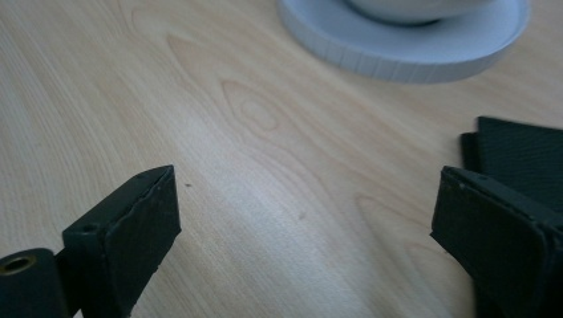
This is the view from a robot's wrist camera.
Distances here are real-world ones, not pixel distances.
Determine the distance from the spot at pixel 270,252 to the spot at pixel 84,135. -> 4.4 inches
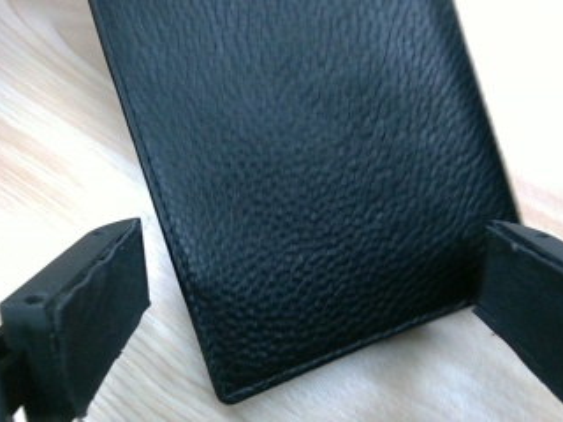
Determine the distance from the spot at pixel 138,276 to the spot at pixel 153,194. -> 0.9 inches
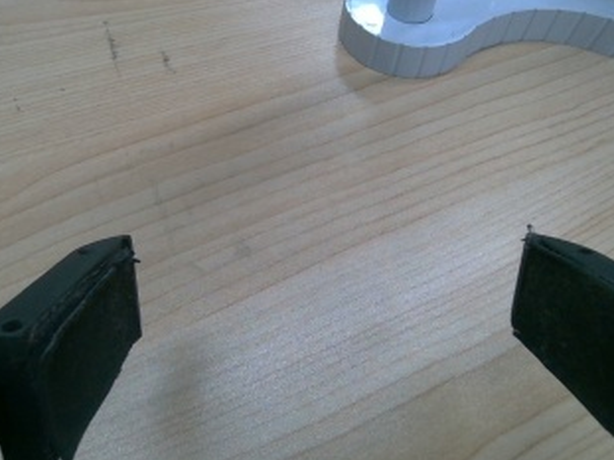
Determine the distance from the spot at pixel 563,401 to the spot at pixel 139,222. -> 5.5 inches
